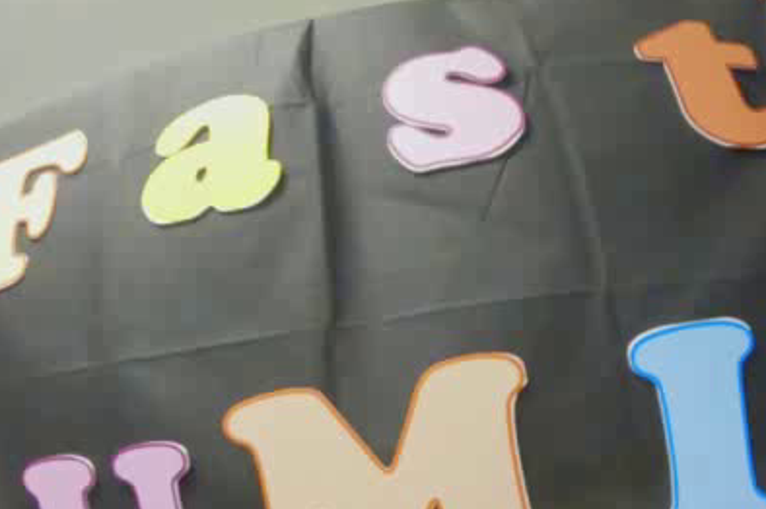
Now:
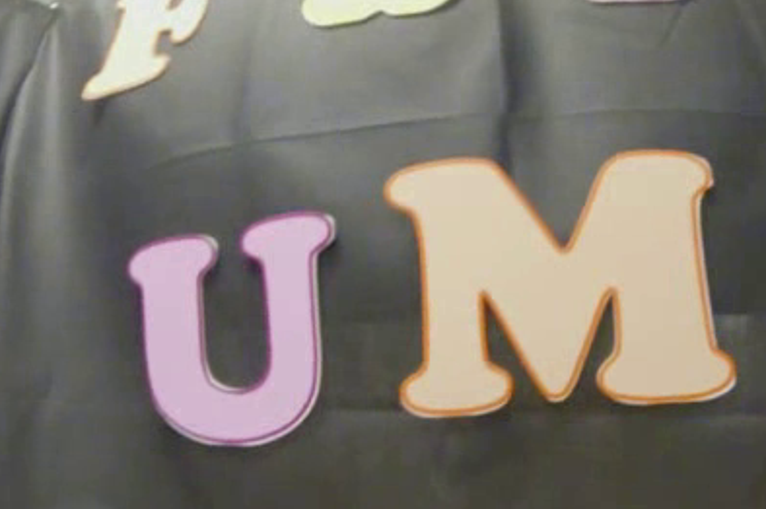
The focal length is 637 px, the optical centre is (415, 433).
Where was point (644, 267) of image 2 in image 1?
[463, 476]
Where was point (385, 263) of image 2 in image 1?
[238, 483]
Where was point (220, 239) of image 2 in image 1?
[95, 462]
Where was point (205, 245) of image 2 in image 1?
[83, 467]
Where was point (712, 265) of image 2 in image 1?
[529, 462]
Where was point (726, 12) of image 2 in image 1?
[551, 161]
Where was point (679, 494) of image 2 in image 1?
out of view
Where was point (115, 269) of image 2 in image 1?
[13, 479]
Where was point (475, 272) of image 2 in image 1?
[311, 499]
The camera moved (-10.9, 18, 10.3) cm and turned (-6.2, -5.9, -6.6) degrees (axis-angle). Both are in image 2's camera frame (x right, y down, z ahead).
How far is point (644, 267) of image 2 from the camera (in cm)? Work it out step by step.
In image 1: (463, 476)
Lens distortion: too large to triangulate
Depth by eye ≈ 60.7 cm
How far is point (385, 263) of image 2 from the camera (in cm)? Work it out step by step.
In image 1: (238, 483)
Lens distortion: too large to triangulate
Depth by eye ≈ 67.1 cm
